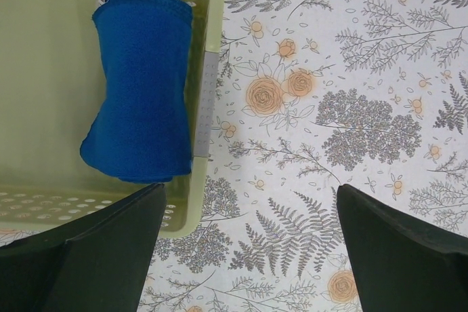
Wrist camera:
sideways move needed to align with the basket @ (x=8, y=197)?
Left by 21.4 centimetres
how far do the fingers have to go forward to get to the basket @ (x=8, y=197)
5.1 centimetres
